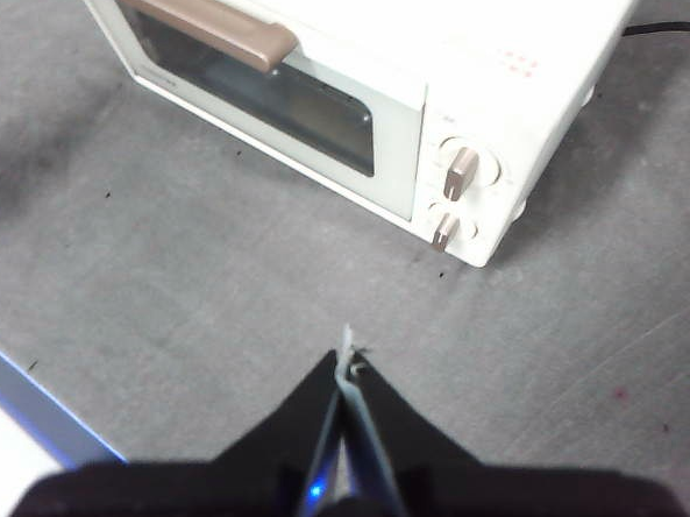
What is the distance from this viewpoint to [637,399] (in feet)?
1.27

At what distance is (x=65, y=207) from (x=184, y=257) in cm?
12.3

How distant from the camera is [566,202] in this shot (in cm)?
45.0

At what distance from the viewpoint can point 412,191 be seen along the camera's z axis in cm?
36.9

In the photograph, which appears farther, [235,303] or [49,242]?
[49,242]

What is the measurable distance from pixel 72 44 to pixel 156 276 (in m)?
0.28

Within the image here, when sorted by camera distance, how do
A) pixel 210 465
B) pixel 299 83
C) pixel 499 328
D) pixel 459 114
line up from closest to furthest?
pixel 210 465 < pixel 459 114 < pixel 299 83 < pixel 499 328

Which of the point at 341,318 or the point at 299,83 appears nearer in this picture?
the point at 299,83

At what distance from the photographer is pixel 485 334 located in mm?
410

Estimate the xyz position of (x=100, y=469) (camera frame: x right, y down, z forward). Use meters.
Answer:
(-0.026, 0.023, 0.057)

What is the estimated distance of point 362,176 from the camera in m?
0.39

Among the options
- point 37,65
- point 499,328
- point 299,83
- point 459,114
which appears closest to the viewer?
point 459,114

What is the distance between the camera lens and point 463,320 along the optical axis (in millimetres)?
416

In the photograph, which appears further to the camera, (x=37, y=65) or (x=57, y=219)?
(x=37, y=65)

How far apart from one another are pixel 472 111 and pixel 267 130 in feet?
0.66

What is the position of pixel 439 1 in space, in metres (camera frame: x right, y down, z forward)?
(0.045, -0.122, 0.251)

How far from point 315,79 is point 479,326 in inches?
8.84

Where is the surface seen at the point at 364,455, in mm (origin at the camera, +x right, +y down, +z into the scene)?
(4, 36, 96)

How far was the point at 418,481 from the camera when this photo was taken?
0.06 metres

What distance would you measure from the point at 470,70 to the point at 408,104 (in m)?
0.04

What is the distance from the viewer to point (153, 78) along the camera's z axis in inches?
18.17

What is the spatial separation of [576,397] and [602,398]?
0.72 inches

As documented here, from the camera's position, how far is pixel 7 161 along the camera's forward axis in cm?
49.2
